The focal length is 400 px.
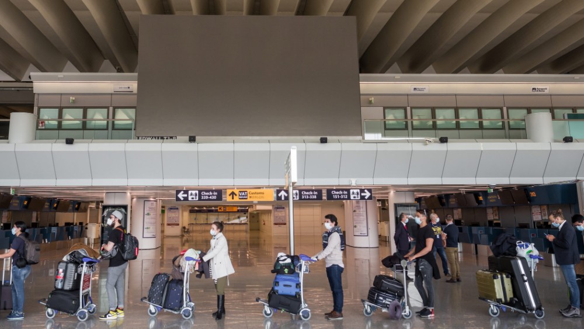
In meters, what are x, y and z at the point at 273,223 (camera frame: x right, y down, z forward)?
(-1.55, 4.81, 32.66)

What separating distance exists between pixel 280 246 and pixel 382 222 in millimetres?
9172

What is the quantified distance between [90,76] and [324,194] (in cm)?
1274

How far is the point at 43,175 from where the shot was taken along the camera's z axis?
15375 millimetres

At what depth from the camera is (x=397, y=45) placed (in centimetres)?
1753

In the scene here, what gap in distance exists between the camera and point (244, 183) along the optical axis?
1602 centimetres

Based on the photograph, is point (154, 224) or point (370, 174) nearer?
point (370, 174)

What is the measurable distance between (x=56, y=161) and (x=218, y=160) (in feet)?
19.6

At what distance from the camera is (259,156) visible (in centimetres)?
1527

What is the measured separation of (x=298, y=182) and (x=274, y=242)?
1111cm

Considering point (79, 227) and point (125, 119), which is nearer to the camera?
point (125, 119)

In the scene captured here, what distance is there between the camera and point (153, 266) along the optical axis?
14.1 m

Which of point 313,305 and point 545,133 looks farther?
point 545,133

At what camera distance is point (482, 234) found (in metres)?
18.9

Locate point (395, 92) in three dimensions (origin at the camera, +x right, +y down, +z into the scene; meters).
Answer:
(4.91, -3.42, 19.06)

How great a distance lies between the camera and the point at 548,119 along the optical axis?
49.9 ft

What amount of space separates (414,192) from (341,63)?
946 cm

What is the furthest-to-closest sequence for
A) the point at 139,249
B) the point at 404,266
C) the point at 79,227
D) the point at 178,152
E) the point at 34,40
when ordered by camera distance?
the point at 79,227
the point at 139,249
the point at 34,40
the point at 178,152
the point at 404,266

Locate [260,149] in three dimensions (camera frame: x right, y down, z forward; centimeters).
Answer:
(-119, -55, 1498)

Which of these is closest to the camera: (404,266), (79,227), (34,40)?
(404,266)

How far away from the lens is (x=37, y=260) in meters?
6.84

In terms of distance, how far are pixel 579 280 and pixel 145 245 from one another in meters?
19.5

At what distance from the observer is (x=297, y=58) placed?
15578 mm
